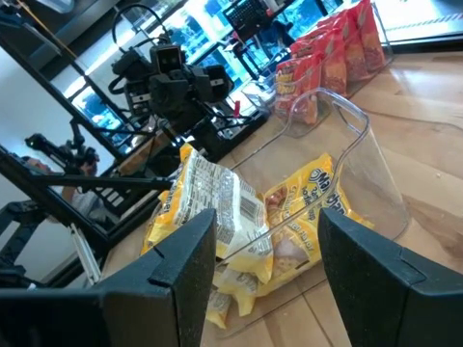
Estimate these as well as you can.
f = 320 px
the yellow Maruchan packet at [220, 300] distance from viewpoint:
30.9 centimetres
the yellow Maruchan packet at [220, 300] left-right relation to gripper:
Left
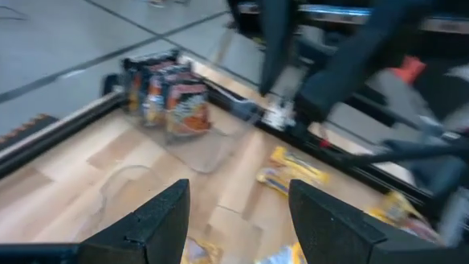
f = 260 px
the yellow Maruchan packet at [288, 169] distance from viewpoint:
51.5 centimetres
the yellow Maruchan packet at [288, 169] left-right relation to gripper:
Right
